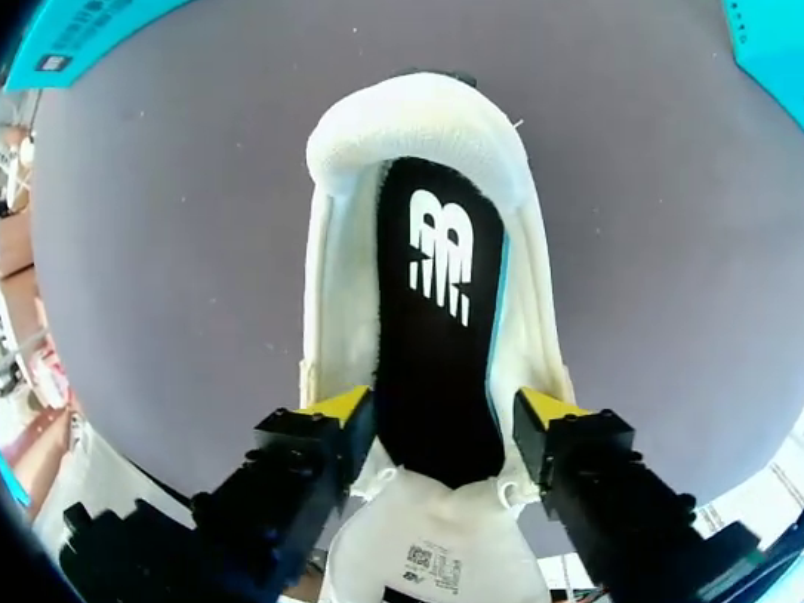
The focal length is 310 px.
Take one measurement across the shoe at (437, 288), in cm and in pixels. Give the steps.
Physical span ≈ 7.8 cm
Endpoints: (306, 285), (552, 291)
Span in the image = sqrt((552 - 306)^2 + (291 - 285)^2) = 246 px
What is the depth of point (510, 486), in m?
0.104
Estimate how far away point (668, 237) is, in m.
0.173
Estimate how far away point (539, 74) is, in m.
0.145
